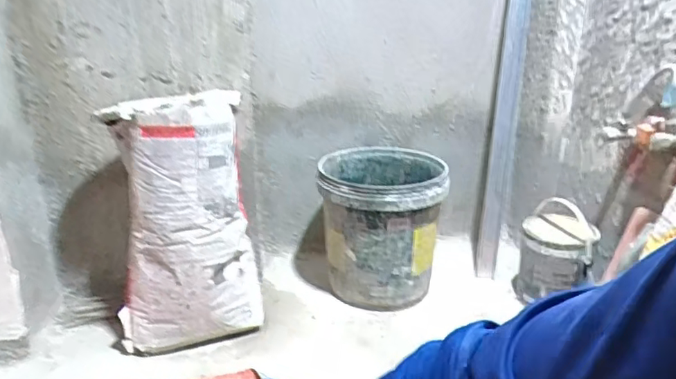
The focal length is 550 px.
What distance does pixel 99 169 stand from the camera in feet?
4.258

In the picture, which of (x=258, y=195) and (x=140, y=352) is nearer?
(x=140, y=352)

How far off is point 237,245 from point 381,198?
13.03 inches

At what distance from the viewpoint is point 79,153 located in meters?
1.276

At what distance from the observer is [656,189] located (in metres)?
1.251

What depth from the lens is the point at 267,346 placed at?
1.213m

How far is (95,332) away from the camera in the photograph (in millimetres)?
1253

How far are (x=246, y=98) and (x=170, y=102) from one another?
0.266m

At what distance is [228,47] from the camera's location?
1.227m

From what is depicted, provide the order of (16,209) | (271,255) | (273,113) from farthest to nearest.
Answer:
(271,255)
(273,113)
(16,209)

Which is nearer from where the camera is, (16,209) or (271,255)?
(16,209)

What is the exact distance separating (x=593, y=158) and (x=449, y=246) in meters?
0.469

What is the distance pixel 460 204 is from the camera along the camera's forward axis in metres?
1.691

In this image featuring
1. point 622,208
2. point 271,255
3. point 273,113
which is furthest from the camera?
point 271,255

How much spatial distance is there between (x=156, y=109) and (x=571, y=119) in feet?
3.483

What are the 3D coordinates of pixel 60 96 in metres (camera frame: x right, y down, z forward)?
(-0.611, -0.205, 1.218)

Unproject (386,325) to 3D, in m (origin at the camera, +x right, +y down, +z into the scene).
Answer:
(0.114, 0.321, 1.306)

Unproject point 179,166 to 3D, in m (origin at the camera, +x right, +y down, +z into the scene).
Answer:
(-0.309, -0.045, 1.076)

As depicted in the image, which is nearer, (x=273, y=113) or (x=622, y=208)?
(x=622, y=208)

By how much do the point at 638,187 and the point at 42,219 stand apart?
4.508ft

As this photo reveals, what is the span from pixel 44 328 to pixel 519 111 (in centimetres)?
139.1

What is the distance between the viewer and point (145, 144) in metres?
1.066

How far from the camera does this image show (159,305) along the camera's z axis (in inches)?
44.98
